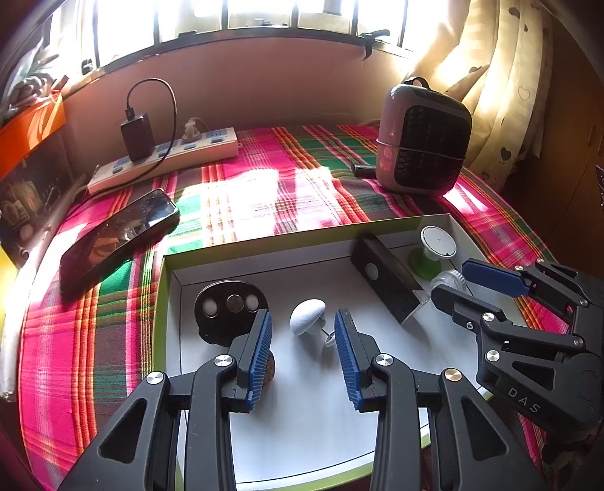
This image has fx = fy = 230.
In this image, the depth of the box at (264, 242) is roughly fifteen centimetres.
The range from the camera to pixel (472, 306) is eleven centimetres.
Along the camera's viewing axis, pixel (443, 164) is twenty-two centimetres out.
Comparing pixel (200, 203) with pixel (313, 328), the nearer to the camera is pixel (313, 328).
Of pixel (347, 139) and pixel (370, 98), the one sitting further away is pixel (370, 98).
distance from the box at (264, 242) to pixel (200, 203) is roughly twelve centimetres
